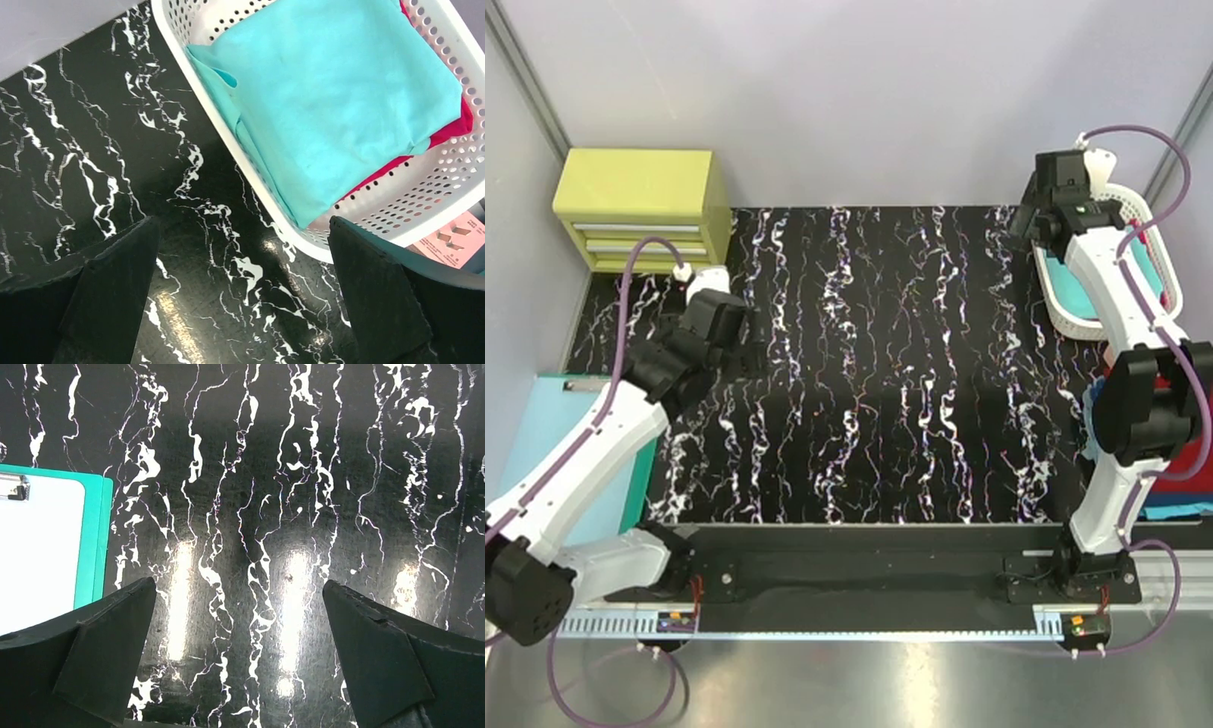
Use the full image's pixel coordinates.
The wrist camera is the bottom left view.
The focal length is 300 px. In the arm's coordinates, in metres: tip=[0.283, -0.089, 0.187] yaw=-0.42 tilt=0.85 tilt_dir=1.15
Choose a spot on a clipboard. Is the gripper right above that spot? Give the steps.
Clipboard: at (38, 553)
Going straight down, the gripper lands at: (241, 563)
Gap right in the image ≈ -0.223 m
Gap up in the image ≈ 0.007 m
Image right, in the arm's axes = (cos(yaw), sin(yaw)) = (cos(-0.42), sin(-0.42)) = (0.913, -0.408)
Image up, in the arm's axes = (-sin(yaw), cos(yaw)) = (0.408, 0.913)
Move = gap right · image right + gap up · image up = -0.223 · (0.913, -0.408) + 0.007 · (0.408, 0.913) = (-0.201, 0.097) m
Target = tip + move = (0.283, -0.089) + (-0.201, 0.097) = (0.082, 0.008) m
Length of the move = √((-0.201)² + 0.097²) = 0.223 m
Lined up (within 0.02 m)? 0.223 ≥ 0.02, so no
